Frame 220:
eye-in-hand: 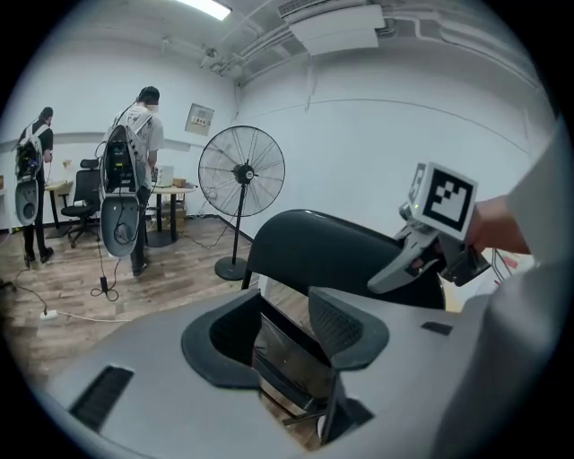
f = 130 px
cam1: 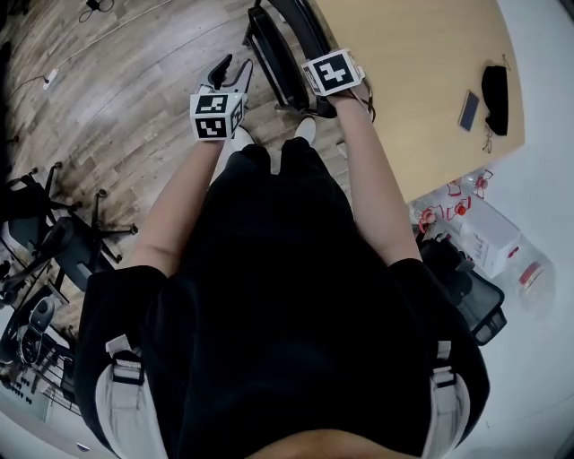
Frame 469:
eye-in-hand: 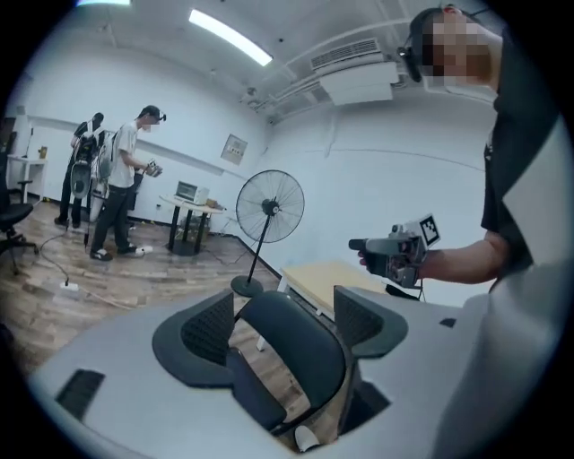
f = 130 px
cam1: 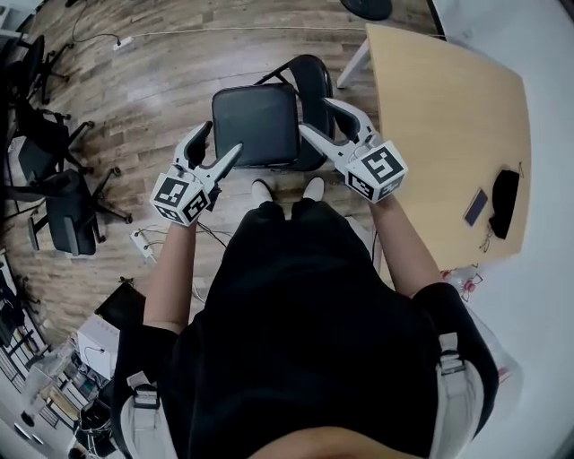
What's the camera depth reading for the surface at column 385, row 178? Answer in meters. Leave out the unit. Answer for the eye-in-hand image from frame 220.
1.06
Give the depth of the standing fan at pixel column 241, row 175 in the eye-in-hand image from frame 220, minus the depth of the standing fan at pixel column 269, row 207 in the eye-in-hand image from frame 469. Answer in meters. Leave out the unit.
-0.34
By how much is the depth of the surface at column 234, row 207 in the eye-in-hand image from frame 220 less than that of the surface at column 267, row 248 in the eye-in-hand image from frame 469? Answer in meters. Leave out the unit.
1.29
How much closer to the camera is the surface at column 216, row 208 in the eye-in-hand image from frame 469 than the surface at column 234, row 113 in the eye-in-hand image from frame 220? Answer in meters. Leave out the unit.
0.37
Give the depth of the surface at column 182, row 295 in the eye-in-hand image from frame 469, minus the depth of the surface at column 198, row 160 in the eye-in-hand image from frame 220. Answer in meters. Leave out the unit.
-1.25
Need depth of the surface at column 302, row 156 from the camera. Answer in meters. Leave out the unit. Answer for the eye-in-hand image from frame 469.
2.28
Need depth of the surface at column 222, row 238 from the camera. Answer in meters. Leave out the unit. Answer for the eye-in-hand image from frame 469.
3.07
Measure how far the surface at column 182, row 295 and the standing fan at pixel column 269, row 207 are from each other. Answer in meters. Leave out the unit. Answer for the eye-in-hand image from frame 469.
1.29
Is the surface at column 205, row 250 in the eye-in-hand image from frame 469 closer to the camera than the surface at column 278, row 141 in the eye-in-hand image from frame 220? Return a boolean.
False
